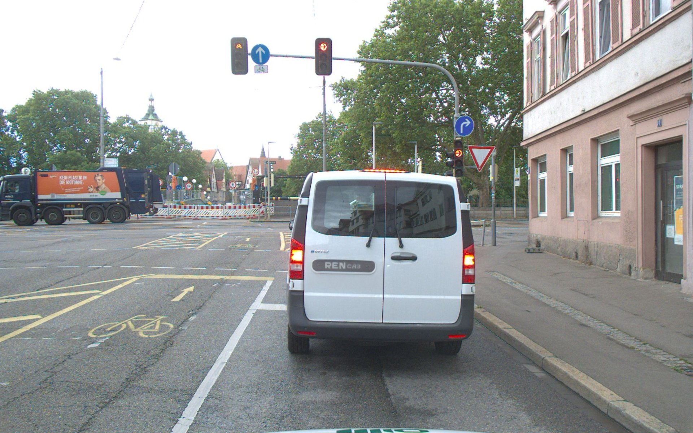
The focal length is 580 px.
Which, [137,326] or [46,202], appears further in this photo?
[46,202]

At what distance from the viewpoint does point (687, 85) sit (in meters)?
9.91

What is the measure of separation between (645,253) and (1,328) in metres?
10.9

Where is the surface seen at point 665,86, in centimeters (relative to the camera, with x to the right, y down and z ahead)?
(565, -219, 1053)

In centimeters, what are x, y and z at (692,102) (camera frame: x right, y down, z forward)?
(570, -176, 976)

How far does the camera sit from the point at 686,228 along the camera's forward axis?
10.0m

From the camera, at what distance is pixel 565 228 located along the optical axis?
16032 millimetres

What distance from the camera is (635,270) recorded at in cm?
1184

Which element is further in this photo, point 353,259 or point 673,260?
point 673,260

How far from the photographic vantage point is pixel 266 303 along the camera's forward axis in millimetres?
9294

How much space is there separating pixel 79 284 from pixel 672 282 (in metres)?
10.9

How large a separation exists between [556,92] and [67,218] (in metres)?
32.8

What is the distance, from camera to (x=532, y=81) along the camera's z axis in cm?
1878

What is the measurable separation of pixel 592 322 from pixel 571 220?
323 inches

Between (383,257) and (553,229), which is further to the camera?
(553,229)

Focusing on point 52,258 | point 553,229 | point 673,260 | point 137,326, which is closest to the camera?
point 137,326

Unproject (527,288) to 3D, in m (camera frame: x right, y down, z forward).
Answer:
(3.23, 1.33, 10.75)

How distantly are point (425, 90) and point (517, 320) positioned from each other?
119 feet

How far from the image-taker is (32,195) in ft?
122

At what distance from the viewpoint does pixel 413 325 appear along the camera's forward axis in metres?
5.40

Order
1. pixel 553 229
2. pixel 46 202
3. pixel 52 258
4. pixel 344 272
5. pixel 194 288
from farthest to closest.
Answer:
pixel 46 202, pixel 553 229, pixel 52 258, pixel 194 288, pixel 344 272

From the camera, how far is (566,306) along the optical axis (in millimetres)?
9003

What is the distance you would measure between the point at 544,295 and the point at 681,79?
425 cm
